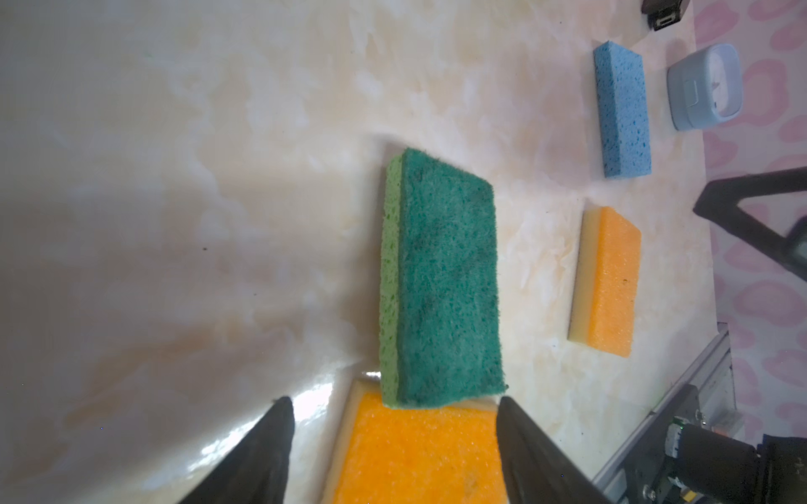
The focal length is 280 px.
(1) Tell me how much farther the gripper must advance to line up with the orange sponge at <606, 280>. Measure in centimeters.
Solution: Around 14.3 centimeters to go.
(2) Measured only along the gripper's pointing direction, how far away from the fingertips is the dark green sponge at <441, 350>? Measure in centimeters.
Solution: That'd be 4.0 centimeters.
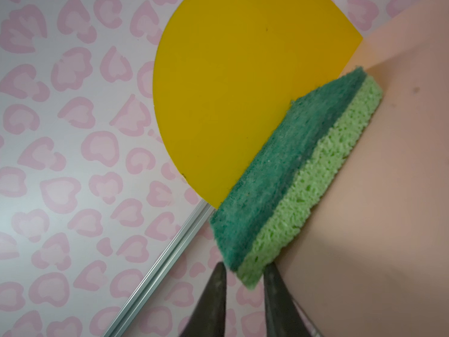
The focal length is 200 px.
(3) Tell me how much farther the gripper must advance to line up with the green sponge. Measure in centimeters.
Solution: Around 1.3 centimeters to go.
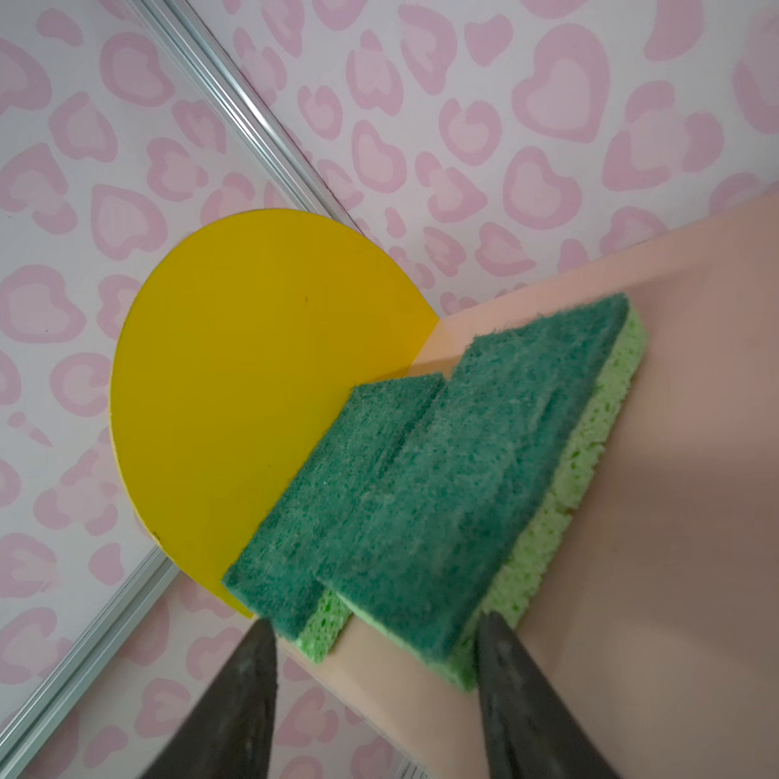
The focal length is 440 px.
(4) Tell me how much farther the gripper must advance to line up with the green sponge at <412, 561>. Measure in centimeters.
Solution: Around 2.9 centimeters to go.
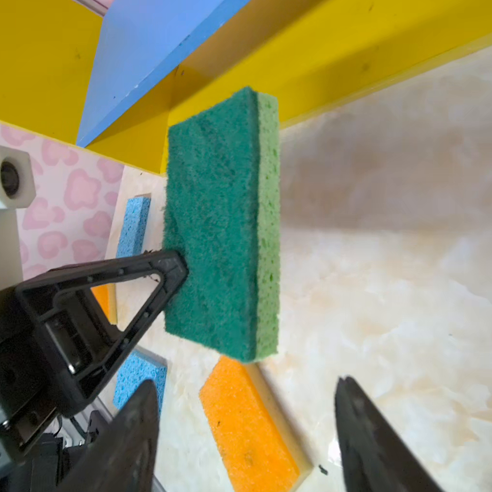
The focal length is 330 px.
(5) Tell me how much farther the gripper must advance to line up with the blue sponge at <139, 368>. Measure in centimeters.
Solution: Around 25.2 centimeters to go.
